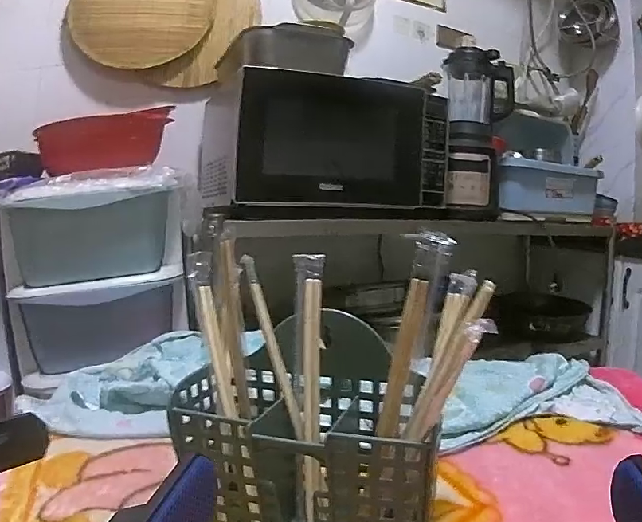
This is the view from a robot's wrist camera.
1. Which is the more faraway one, the point at (x=189, y=199) or the point at (x=260, y=492)?
Options: the point at (x=260, y=492) | the point at (x=189, y=199)
the point at (x=189, y=199)
2. Compute the depth of the point at (x=378, y=70) in camera coordinates.
Options: 96 cm | 137 cm | 196 cm
137 cm
3. What is the depth value of the point at (x=518, y=190)?
Options: 70 cm | 210 cm | 121 cm | 363 cm
121 cm
4. Which sits closer to the camera, the point at (x=485, y=346) or the point at (x=283, y=466), in this frame?
Options: the point at (x=485, y=346) | the point at (x=283, y=466)
the point at (x=283, y=466)
5. Give the depth of the point at (x=604, y=202) relative to the camera.
Options: 138 cm | 96 cm
138 cm
